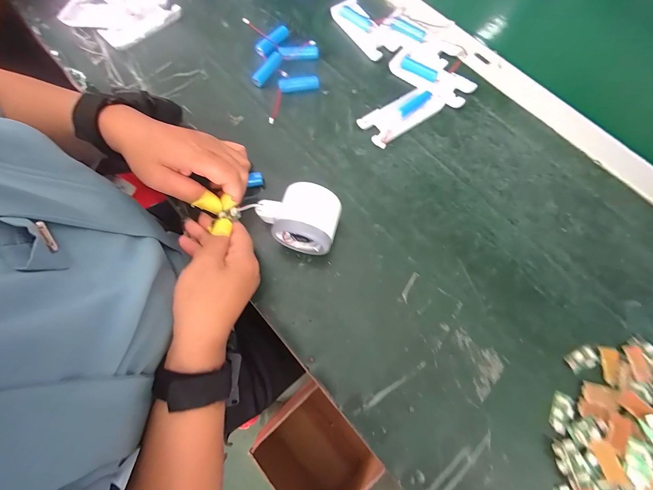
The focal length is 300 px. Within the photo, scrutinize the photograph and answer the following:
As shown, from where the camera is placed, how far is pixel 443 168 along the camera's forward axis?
0.353m

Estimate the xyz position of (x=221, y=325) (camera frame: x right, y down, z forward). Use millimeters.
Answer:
(-84, 64, 237)

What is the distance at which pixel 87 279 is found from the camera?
22.3 centimetres

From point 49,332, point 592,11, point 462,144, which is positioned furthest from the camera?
point 592,11

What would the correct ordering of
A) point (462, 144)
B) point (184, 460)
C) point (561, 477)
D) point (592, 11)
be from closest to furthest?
point (184, 460) → point (561, 477) → point (462, 144) → point (592, 11)

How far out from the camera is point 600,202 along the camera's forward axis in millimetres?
339

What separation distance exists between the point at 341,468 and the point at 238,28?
105.3 centimetres

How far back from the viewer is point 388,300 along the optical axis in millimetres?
305

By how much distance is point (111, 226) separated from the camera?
0.263 meters

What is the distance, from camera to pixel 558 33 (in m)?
0.646

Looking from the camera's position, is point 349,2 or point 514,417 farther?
point 349,2

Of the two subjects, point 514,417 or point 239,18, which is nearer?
point 514,417

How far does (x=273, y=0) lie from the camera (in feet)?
1.420

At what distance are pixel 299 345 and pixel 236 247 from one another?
0.112 metres

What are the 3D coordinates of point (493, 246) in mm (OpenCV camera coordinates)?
(181, 1, 324)

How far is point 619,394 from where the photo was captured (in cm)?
27.4

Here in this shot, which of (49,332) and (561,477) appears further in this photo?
(561,477)

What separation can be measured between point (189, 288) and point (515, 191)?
0.356 meters

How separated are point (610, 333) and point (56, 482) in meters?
0.445

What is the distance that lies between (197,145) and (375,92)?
9.32 inches

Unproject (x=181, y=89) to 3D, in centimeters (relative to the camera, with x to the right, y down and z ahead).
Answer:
(-18.6, -20.0, 38.2)

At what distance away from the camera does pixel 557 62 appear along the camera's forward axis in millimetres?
699

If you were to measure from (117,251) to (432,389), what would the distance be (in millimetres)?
310
